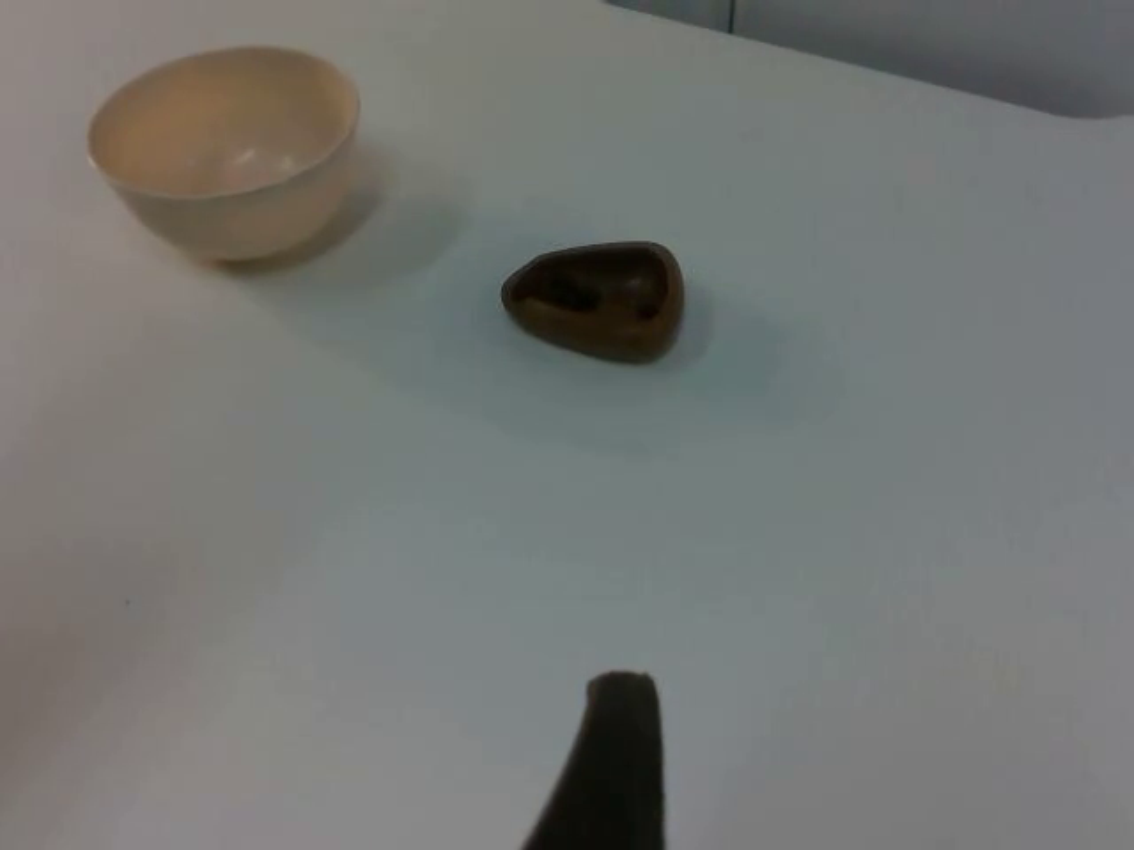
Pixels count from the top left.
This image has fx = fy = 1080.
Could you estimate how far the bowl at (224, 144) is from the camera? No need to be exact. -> 65 centimeters
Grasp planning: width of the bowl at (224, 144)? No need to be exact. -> 14 centimeters
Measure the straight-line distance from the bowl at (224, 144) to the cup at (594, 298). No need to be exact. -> 26 centimeters
